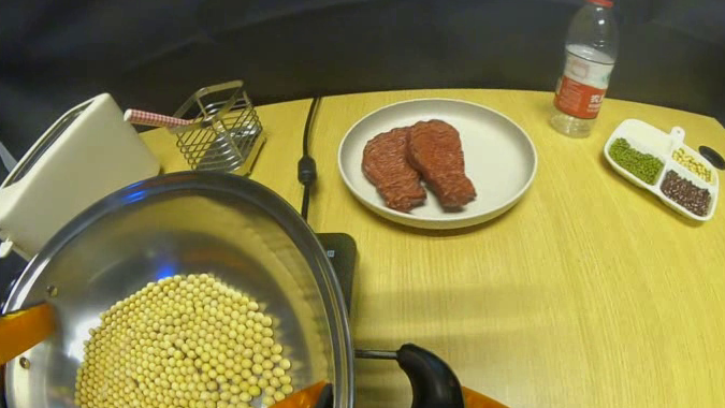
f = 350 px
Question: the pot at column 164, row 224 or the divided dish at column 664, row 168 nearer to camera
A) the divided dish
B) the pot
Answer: B

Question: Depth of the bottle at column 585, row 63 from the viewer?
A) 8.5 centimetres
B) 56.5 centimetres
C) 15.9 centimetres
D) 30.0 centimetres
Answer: D

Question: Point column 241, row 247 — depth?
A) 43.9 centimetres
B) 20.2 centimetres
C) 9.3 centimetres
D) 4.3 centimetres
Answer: B

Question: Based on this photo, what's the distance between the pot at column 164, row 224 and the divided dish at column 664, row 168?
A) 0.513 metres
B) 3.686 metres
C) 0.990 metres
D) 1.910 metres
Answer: A

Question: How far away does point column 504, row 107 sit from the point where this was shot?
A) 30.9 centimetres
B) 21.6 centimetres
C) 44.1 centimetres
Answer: C

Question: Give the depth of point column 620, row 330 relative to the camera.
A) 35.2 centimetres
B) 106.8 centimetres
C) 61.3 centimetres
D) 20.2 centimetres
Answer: D

